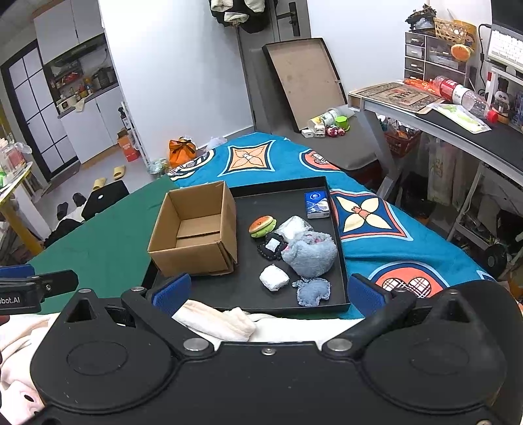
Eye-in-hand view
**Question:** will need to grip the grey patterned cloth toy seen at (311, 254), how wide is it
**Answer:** 97mm.

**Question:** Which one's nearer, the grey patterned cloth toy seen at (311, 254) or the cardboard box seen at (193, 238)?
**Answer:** The grey patterned cloth toy.

